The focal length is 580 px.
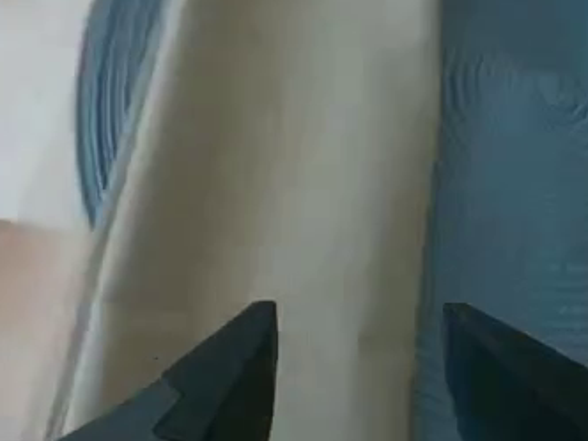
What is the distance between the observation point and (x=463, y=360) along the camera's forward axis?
0.303 feet

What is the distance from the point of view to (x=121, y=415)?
64mm

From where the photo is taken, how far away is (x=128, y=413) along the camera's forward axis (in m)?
0.064

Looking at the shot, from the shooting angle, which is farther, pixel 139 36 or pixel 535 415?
pixel 139 36

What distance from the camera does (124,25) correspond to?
0.755 feet

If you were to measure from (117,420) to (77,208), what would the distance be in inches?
6.28

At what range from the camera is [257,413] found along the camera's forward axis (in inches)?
3.29

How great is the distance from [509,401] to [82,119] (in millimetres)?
189

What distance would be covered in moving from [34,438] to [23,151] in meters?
0.101

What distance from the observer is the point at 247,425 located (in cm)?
7.7

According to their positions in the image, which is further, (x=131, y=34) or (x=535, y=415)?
(x=131, y=34)

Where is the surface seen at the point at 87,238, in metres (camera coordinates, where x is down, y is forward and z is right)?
(0.006, 0.205, -0.073)

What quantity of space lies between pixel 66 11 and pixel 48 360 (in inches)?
5.44

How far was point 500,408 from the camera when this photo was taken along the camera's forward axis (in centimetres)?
8.0

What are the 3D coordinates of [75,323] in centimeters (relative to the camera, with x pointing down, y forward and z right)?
(3.5, 19.4, -7.4)

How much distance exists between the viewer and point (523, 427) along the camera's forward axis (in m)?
0.073

